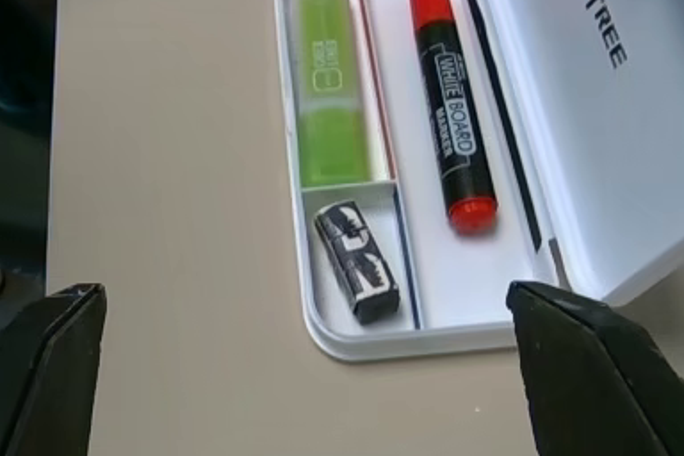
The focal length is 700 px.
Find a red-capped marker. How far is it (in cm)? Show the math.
Position in the image: (464, 166)
Opposite edges: (429, 108), (473, 99)
Size in the image = √((473 − 429)² + (108 − 99)²) = 45 px
Actual size ≈ 1.6 cm
Distance from the camera = focal length × actual size ÷ size in the image = 700 × 1.6 ÷ 45 = 24.9 cm
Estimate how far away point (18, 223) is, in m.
0.502
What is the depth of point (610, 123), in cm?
22.2
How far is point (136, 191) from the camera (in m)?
0.275
